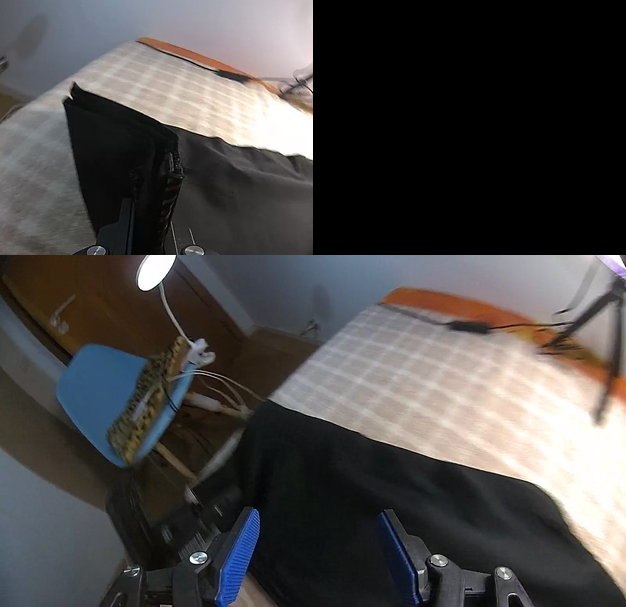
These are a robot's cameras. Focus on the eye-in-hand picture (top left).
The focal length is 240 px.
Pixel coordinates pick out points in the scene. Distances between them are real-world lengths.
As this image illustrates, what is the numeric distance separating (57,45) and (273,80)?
0.609 m

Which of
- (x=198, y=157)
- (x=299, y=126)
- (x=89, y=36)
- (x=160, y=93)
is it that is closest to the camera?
(x=198, y=157)

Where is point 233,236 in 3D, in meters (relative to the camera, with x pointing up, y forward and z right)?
(-0.081, 0.162, 0.059)

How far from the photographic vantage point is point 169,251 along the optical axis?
81mm

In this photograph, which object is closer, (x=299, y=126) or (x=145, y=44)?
(x=299, y=126)

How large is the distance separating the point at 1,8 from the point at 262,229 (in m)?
0.902

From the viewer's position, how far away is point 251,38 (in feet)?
1.689

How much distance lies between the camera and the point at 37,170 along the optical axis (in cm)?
17.5

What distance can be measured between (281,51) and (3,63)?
888 mm

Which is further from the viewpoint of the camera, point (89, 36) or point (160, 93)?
point (89, 36)

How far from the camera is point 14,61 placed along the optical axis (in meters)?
0.723

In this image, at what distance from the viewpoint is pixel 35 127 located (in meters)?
0.214

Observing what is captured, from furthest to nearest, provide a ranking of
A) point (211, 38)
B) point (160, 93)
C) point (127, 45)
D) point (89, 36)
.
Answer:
point (89, 36) → point (211, 38) → point (127, 45) → point (160, 93)

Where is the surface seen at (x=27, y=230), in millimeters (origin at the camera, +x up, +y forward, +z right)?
(-68, 133, -85)

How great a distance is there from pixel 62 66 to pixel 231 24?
0.499 meters

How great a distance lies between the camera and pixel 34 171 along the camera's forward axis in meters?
0.173

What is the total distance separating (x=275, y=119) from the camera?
0.381 meters

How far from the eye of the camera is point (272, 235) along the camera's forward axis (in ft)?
0.552

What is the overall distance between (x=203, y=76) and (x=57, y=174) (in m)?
0.330

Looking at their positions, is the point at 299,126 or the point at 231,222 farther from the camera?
the point at 299,126

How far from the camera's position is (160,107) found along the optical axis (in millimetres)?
302

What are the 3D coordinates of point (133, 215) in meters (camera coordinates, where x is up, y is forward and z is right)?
(-0.041, 0.108, -0.011)

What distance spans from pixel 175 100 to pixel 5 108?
0.666 m
